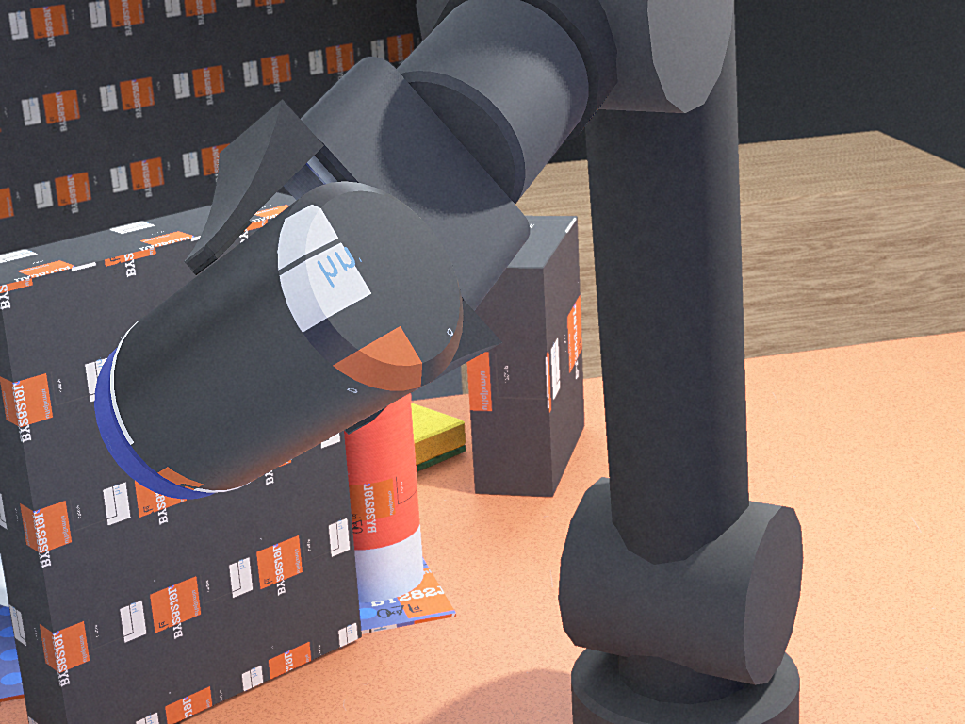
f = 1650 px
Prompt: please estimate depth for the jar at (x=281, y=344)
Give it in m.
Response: 0.50 meters.

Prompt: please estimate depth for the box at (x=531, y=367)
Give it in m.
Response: 1.25 meters.

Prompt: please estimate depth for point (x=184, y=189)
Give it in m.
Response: 4.51 meters.

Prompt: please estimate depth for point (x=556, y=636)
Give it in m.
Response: 1.08 meters.

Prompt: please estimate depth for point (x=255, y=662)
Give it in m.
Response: 1.03 meters.

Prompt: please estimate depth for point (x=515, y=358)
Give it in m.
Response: 1.25 meters.

